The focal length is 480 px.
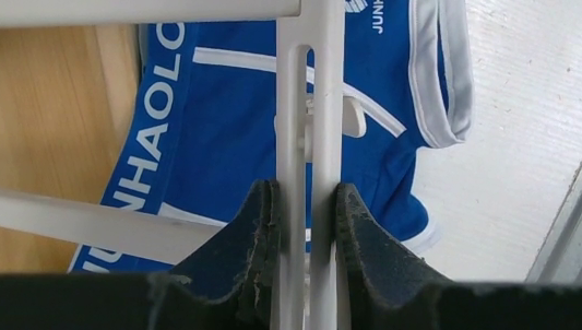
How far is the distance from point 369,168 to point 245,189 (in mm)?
83

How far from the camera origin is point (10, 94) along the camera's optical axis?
285mm

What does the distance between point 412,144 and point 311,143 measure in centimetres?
19.3

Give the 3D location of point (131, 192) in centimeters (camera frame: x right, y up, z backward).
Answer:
(-8.5, -1.5, -26.1)

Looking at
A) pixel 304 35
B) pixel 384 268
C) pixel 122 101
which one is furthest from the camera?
pixel 122 101

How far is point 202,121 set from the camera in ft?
0.959

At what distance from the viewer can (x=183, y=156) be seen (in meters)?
0.292

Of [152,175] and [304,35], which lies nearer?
[304,35]

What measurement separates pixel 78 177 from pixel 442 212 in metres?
0.243

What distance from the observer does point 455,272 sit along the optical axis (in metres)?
0.348

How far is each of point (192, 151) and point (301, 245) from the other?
173 millimetres

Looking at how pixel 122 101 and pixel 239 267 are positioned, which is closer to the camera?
pixel 239 267

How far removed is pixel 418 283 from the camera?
7.4 centimetres

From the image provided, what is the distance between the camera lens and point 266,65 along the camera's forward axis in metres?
0.289

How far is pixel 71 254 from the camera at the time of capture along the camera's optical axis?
31.3 cm

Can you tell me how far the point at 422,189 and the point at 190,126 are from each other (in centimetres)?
16.1

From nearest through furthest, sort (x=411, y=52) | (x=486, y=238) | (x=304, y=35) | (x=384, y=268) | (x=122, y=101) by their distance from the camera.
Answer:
(x=384, y=268), (x=304, y=35), (x=122, y=101), (x=411, y=52), (x=486, y=238)

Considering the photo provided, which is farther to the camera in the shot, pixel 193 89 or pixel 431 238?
pixel 431 238

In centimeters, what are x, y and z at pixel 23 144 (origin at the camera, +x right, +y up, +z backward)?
(-16.2, 1.3, -29.4)

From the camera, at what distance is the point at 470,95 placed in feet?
0.991

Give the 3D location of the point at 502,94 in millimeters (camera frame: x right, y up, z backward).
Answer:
(144, 48, -311)

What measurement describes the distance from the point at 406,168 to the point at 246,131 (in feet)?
0.357

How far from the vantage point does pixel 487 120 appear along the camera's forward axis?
316 mm
